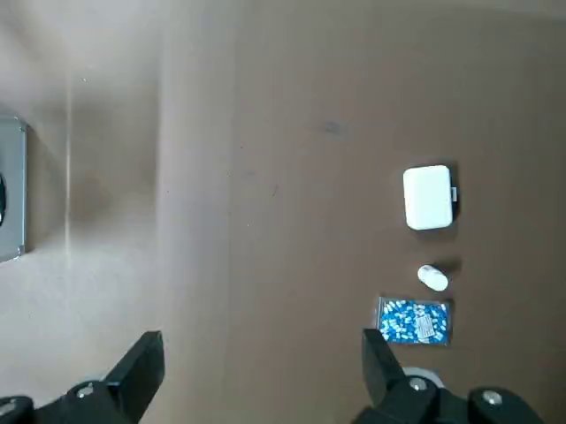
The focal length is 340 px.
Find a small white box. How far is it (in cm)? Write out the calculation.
Pixel: (427, 185)
Opposite edges: (426, 166), (431, 228)
Apparent span = sqrt((431 - 426)^2 + (228 - 166)^2) = 62 px
Real span ≈ 10.8 cm
Distance from the camera = focal length * real span / apparent span = 340 * 10.8 / 62 = 59.2 cm
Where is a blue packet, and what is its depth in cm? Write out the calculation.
Pixel: (405, 321)
Opposite edges: (376, 319), (450, 324)
Apparent span = sqrt((450 - 376)^2 + (324 - 319)^2) = 74 px
Real span ≈ 13.9 cm
Distance from the camera = focal length * real span / apparent span = 340 * 13.9 / 74 = 63.9 cm
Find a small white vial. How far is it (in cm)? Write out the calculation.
Pixel: (433, 278)
Opposite edges: (419, 269), (447, 287)
Apparent span = sqrt((447 - 419)^2 + (287 - 269)^2) = 33 px
Real span ≈ 5.9 cm
Distance from the camera = focal length * real span / apparent span = 340 * 5.9 / 33 = 60.8 cm
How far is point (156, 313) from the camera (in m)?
0.642
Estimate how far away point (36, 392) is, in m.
0.658
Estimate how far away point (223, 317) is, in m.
0.643
